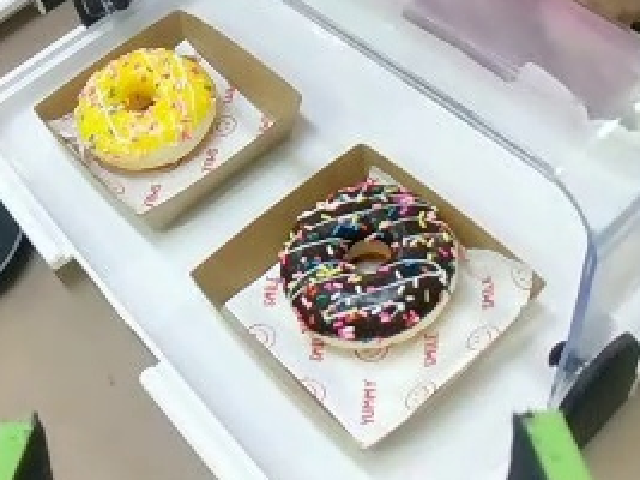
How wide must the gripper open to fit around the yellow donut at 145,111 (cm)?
9.1 centimeters
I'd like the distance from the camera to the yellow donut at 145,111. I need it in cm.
54.4 centimeters
